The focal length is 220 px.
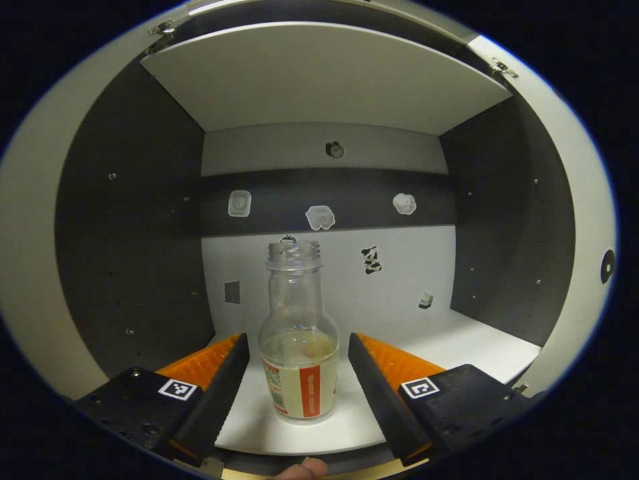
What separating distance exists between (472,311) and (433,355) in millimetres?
151

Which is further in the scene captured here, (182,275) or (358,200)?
(358,200)

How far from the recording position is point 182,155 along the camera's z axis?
0.243 meters

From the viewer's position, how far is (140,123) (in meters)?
0.132

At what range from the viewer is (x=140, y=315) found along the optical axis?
0.466 feet

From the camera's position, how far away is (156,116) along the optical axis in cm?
15.6

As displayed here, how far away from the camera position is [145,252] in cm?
16.7

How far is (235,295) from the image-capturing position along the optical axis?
0.308 m

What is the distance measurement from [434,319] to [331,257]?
0.862 feet

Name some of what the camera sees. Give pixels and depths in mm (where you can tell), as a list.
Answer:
- back panel [319, 217]: 321 mm
- clear glass bottle [299, 333]

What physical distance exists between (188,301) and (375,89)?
44.8 cm

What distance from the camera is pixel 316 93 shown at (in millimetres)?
250

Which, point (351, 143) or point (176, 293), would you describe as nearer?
point (176, 293)

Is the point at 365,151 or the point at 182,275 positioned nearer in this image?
the point at 182,275

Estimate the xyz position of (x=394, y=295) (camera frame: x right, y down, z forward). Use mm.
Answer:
(134, 108, 349)

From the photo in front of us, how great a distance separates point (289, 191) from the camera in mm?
312

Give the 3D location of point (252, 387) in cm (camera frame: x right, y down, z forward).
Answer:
(-7.7, 20.7, 19.4)

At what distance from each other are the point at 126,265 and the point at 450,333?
46.9 cm
